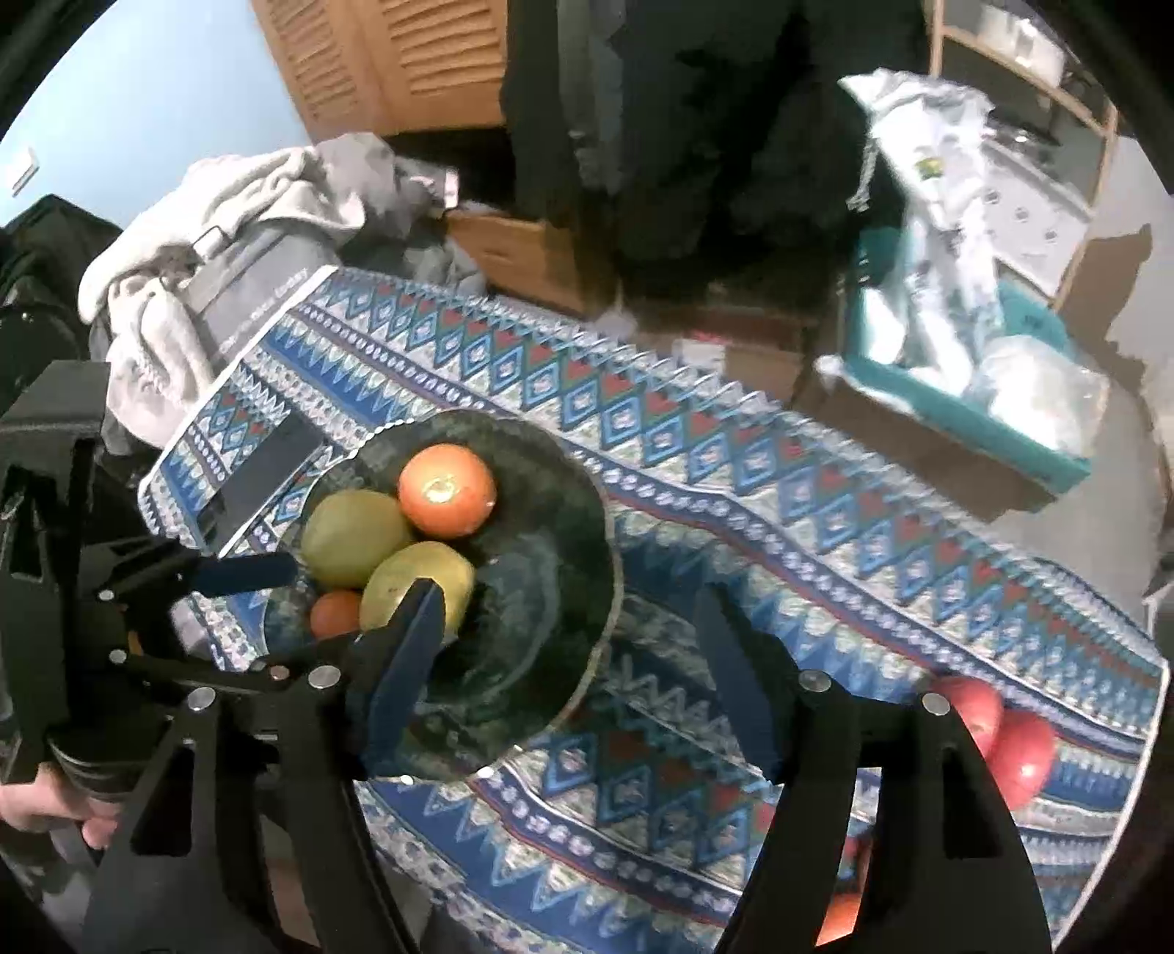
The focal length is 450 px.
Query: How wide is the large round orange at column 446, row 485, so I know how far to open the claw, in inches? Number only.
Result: 2.5
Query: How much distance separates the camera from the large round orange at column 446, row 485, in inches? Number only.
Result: 11.0
